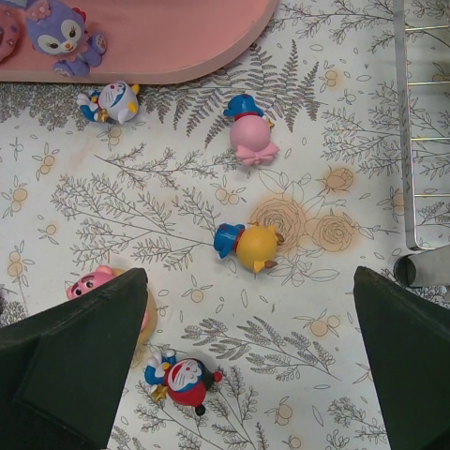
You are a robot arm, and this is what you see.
Which is closer to the hand's fingertips, the floral-print table cover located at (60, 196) or the blue hat located at (241, 103)? Reply in plain English. -> In the comparison of the floral-print table cover and the blue hat located at (241, 103), the gripper's nearest is the blue hat.
Is the separation between the glossy pink plastic bear figurine located at (251, 142) and the tool tip below 61 mm? -> No.
